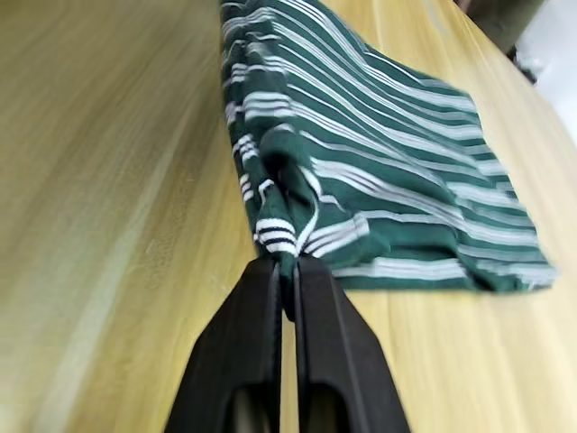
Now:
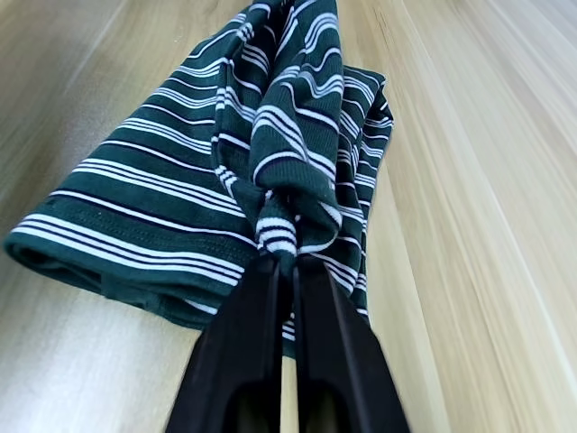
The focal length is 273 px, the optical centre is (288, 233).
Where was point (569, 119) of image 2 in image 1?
[549, 182]
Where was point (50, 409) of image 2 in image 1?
hidden
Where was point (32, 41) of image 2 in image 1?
out of view
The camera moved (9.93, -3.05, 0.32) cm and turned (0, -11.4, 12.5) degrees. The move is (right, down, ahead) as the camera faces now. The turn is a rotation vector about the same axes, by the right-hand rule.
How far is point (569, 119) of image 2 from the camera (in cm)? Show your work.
Match in image 1: (549, 182)
Lens distortion: too large to triangulate
Depth ≈ 31.6 cm
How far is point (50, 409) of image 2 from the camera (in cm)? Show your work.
Match in image 1: hidden, so can't triangulate
Depth ≈ 10.6 cm
